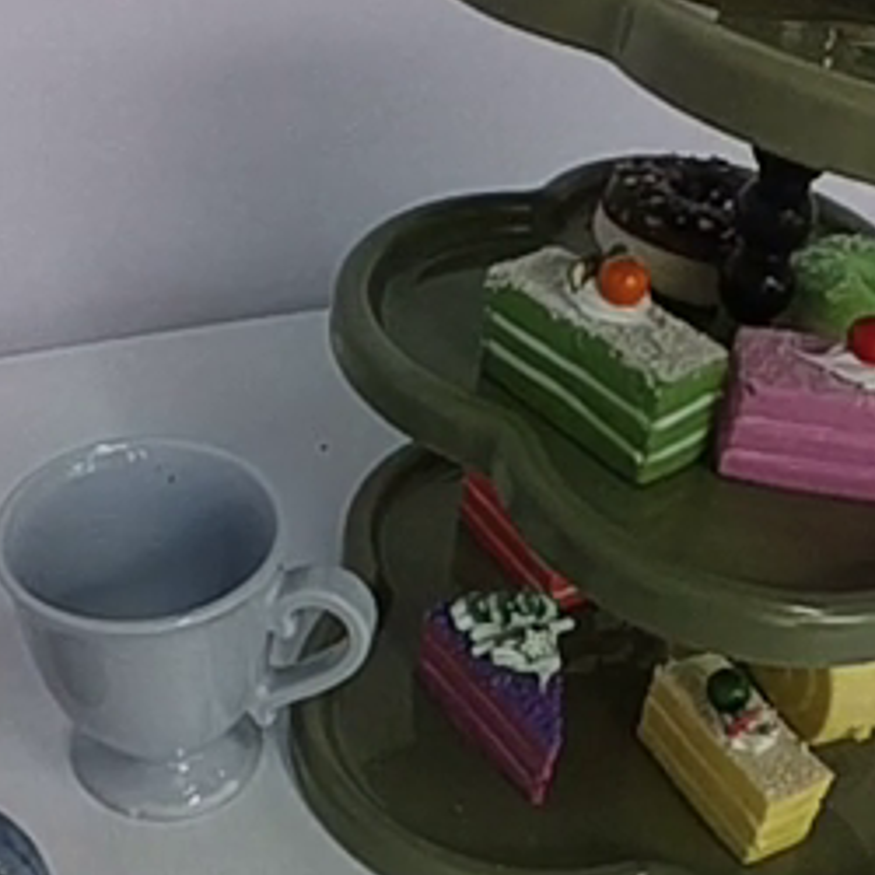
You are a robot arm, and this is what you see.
Prompt: If a grasp were aimed at the exact centre of this view, on which side of the green doughnut would the gripper close, right or left?
Response: left

Prompt: In image terms, which way, right or left, should the gripper shift to go from the green doughnut over to the green cake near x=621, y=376?
Response: left

Prompt: Would cropping away the right half of the photo leave the green cake in it?
Response: no

